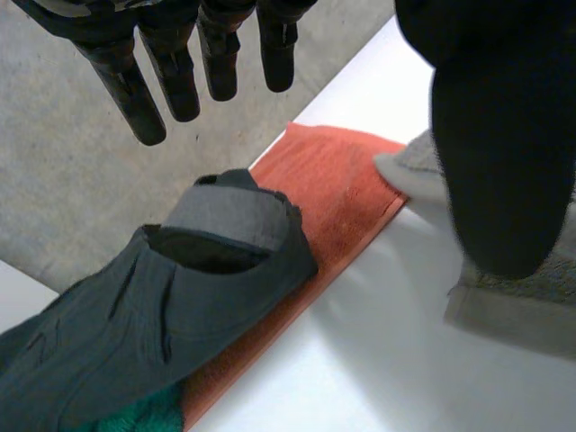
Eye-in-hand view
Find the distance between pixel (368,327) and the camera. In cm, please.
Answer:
~19.0 cm
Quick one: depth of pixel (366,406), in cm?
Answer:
~16.3 cm
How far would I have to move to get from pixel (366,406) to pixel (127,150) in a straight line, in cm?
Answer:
~54.9 cm
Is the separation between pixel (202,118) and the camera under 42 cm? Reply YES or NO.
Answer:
NO
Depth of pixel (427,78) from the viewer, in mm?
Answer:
~338 mm
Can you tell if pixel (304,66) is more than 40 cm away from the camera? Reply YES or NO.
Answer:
YES
